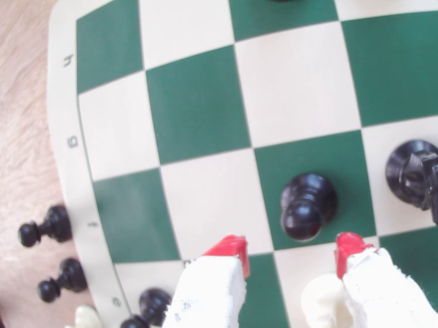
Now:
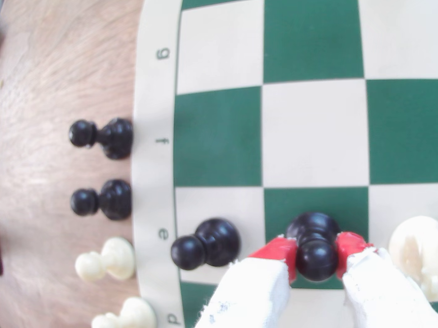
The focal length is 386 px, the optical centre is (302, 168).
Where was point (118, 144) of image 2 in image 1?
[60, 231]
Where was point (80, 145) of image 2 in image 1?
[30, 246]
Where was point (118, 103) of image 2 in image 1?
[51, 189]
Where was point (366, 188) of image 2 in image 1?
[272, 253]
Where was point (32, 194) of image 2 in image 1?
[10, 269]
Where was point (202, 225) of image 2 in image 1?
[143, 298]
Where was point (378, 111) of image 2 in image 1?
[271, 179]
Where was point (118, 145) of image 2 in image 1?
[59, 232]
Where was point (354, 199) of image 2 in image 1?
[263, 264]
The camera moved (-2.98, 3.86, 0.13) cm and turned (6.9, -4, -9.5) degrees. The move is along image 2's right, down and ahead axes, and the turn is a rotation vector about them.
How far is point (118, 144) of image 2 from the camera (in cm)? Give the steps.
Same point in image 1: (60, 231)
Lens distortion: too large to triangulate
Depth by eye: about 14.3 cm
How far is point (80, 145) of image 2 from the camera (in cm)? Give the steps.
Same point in image 1: (30, 246)
Lens distortion: too large to triangulate
Depth by eye: about 12.5 cm
